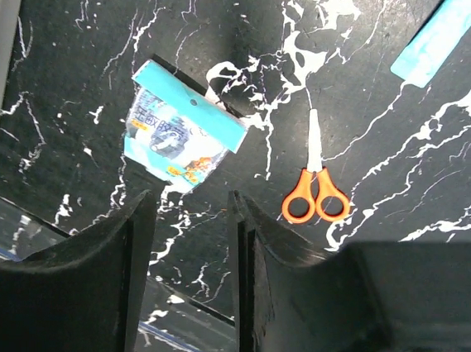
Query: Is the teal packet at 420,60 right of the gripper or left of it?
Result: Looks like right.
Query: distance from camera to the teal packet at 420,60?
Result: I'd estimate 19 cm.
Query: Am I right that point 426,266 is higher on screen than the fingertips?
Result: No.
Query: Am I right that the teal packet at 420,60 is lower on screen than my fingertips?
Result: No.
